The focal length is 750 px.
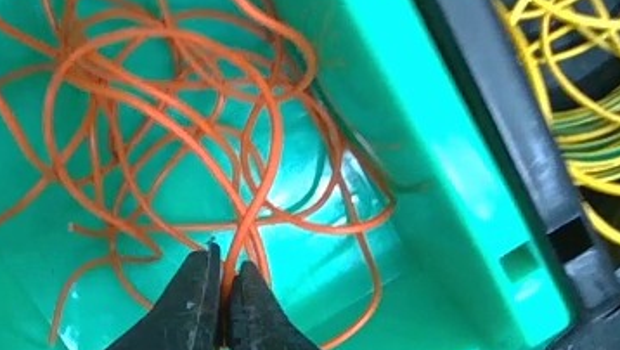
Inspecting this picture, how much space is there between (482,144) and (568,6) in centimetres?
9.4

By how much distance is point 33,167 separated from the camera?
0.630ft

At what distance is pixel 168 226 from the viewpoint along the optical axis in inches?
7.93

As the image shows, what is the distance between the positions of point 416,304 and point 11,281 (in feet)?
0.359

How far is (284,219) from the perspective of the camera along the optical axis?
206 millimetres

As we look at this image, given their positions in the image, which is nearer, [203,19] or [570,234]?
[570,234]

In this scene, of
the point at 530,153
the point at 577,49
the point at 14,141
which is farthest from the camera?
the point at 577,49

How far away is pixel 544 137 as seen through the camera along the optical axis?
5.32 inches

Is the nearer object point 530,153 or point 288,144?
point 530,153

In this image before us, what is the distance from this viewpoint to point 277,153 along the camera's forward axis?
200 millimetres

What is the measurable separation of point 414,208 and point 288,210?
0.154 ft

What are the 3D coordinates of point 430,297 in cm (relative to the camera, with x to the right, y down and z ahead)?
(3.2, 3.3, 20.4)

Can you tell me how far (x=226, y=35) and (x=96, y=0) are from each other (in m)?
0.034

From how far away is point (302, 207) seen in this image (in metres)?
0.209

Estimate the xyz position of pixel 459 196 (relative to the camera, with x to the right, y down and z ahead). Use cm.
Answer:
(2.6, 0.4, 13.6)

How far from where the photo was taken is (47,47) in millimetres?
183

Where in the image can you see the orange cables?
(155, 87)

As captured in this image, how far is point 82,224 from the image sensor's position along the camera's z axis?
0.198 meters
